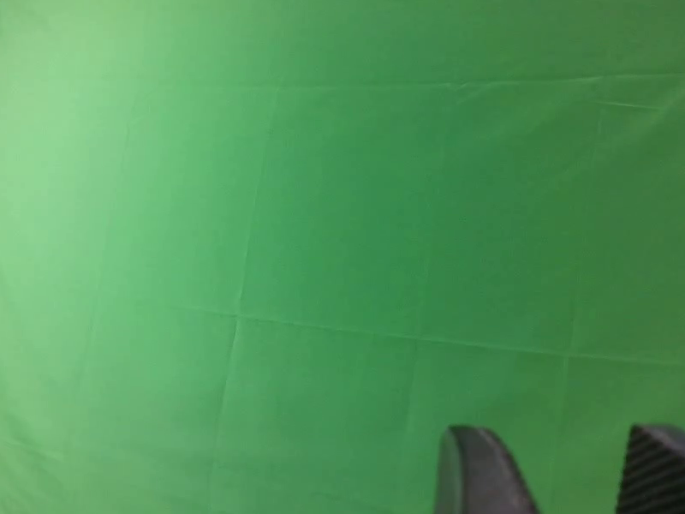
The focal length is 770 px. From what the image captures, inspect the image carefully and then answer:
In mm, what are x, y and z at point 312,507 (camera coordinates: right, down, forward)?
(-27, 225, 694)

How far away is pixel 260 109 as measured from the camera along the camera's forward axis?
2.649 feet

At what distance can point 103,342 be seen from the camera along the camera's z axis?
0.830 metres

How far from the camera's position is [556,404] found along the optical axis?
0.631 meters

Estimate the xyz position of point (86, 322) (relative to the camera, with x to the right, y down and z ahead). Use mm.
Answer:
(-285, 73, 845)

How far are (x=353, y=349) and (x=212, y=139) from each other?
0.283m

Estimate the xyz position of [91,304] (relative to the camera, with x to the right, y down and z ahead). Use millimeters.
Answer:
(-280, 53, 847)

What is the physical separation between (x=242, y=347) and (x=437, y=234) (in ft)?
0.726

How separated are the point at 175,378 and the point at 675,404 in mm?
458

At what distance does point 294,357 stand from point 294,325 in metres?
0.030

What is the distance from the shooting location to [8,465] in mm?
849

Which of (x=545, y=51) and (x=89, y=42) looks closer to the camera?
(x=545, y=51)

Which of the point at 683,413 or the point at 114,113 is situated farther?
the point at 114,113

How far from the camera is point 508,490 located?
0.301 feet

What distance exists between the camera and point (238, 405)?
748 millimetres

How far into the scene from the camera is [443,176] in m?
0.709

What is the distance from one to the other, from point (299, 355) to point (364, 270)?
0.334 ft

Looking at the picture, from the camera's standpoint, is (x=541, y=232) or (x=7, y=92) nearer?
(x=541, y=232)

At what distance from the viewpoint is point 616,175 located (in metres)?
0.649

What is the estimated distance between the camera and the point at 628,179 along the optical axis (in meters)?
0.645

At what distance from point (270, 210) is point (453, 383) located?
253 millimetres
